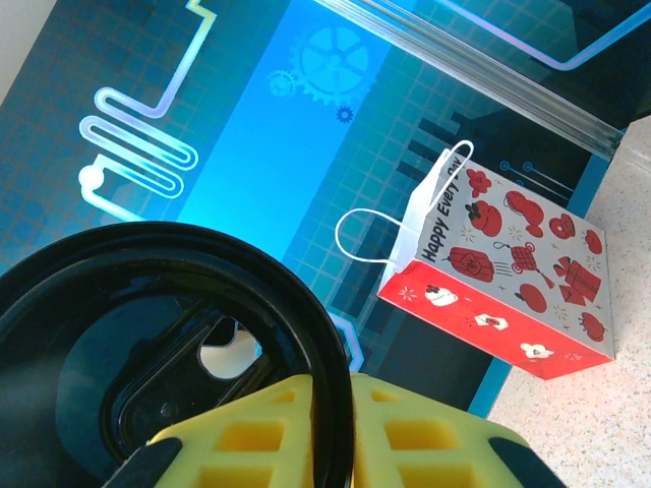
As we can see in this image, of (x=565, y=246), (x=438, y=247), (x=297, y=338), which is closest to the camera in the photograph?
(x=297, y=338)

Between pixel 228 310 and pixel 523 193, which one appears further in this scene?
pixel 523 193

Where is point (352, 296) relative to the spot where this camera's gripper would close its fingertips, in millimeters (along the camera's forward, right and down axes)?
(601, 43, 49)

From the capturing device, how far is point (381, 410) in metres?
0.072

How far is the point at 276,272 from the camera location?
93 mm

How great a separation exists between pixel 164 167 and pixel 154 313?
640 millimetres

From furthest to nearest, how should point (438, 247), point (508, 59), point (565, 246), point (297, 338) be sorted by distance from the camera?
point (508, 59) → point (565, 246) → point (438, 247) → point (297, 338)

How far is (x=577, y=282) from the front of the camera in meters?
0.509

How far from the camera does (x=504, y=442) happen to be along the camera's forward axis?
0.061 meters

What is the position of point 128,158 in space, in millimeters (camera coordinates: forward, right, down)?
(673, -337, -153)

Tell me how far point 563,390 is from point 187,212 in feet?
2.027

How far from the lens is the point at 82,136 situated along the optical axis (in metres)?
0.667

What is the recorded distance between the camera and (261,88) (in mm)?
686

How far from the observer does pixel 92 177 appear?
668 mm

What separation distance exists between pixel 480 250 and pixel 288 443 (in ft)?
1.544

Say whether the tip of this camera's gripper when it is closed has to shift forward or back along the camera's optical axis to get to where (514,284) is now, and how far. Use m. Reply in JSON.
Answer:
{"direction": "forward", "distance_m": 0.385}

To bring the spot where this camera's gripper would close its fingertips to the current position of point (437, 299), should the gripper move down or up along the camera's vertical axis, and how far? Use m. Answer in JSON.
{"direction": "down", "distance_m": 0.030}

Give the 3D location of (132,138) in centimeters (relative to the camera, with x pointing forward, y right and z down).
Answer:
(67.3, -33.1, -18.6)

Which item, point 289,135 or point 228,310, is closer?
point 228,310

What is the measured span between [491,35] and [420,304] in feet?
1.467

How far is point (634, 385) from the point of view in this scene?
0.420 m

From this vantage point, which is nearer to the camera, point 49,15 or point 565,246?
point 565,246

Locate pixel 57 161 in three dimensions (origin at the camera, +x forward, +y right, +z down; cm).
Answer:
(66.4, -45.4, -14.7)

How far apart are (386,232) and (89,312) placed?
0.624 m

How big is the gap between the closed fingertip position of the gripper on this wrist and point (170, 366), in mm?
43

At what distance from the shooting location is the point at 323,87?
0.693 m

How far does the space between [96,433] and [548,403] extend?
1.872ft
